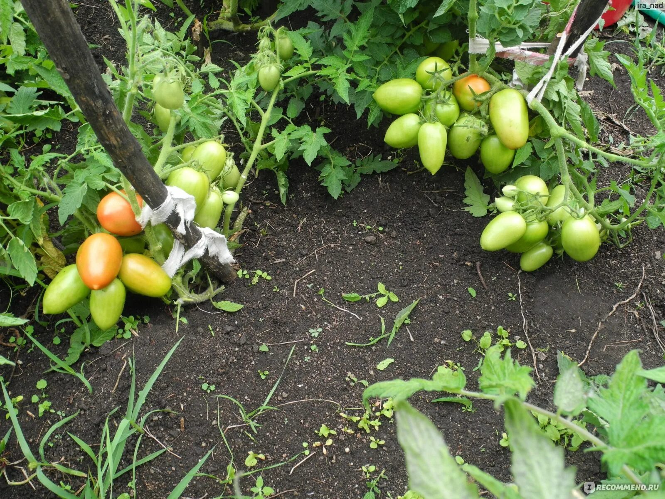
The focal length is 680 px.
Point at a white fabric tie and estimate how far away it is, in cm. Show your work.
Position in the image: (186, 217)
Opposite edges: (160, 204), (222, 263)
Size in the image = √((222 − 160)² + (263 − 204)²) = 86 px
True size ≈ 9.7 cm
Distance = focal length × true size / size in the image = 680 × 9.7 / 86 = 76.7 cm
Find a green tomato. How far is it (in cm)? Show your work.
Position in the image: (509, 118)
Opposite edges: (504, 89), (516, 148)
Size in the image = √((516 − 504)² + (148 − 89)²) = 60 px
True size ≈ 7.3 cm
Distance = focal length × true size / size in the image = 680 × 7.3 / 60 = 82.7 cm
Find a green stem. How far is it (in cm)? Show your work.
Position in the image: (251, 157)
Opposite edges: (223, 233), (279, 85)
Size in the image = √((279 − 223)² + (233 − 85)²) = 158 px
True size ≈ 19.7 cm
Distance = focal length × true size / size in the image = 680 × 19.7 / 158 = 84.8 cm
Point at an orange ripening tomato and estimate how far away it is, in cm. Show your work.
Position in the image: (99, 260)
Opposite edges: (92, 289), (106, 233)
Size in the image = √((106 − 92)² + (289 − 233)²) = 58 px
True size ≈ 6.0 cm
Distance = focal length × true size / size in the image = 680 × 6.0 / 58 = 70.3 cm
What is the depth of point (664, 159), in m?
0.774
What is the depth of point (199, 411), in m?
0.740
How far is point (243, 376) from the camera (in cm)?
77.3
